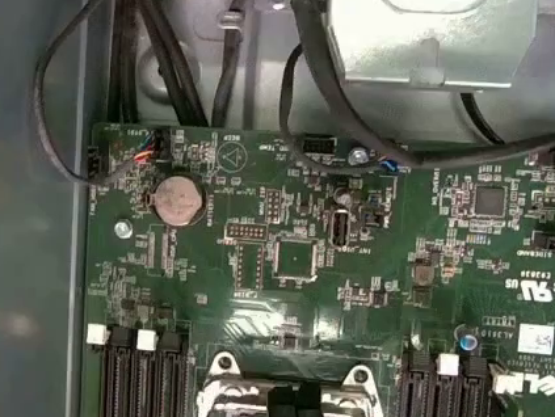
Work out how far the spot at pixel x=356, y=83 is from the camera's viewpoint.
=> around 0.127 meters
distance camera the spot at pixel x=198, y=268
=> around 0.215 meters
Checking: how far is the spot at pixel x=106, y=205 from my camera right now?
=> around 0.216 meters
Checking: how far is the spot at pixel x=328, y=266 from my camera right now?
=> around 0.212 meters
Can you tell how far the spot at pixel x=490, y=286 is from the camera?
=> around 0.209 meters
For this image, determine the depth of the spot at pixel x=319, y=327.
=> around 0.214 meters
How much distance lies between the spot at pixel x=299, y=341 and the spot at pixel x=319, y=327, point to point?
=> around 0.010 meters
